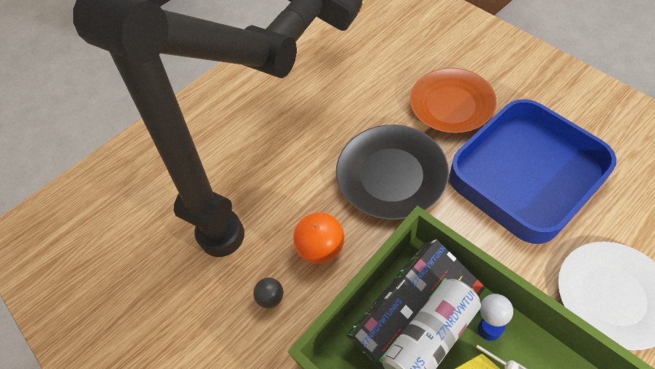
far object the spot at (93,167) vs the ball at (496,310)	the spot at (93,167)
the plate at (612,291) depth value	25 inches
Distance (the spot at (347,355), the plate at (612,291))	15 inches
